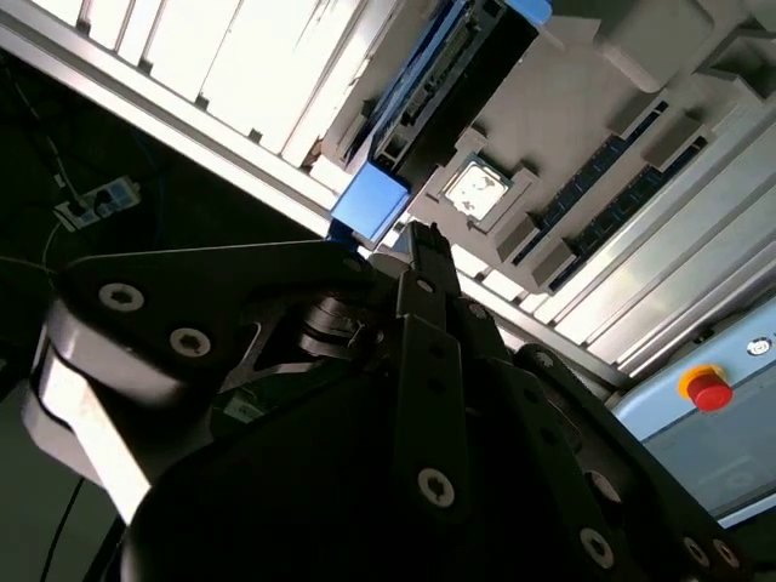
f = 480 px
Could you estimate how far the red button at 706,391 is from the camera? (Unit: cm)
Maybe 37 cm.
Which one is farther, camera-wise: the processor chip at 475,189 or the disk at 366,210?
The processor chip, by depth.
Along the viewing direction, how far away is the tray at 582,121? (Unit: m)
Maybe 0.31 m.
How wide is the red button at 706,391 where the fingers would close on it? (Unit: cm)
Close to 3 cm.
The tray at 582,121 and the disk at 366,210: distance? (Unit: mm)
They're about 203 mm apart.
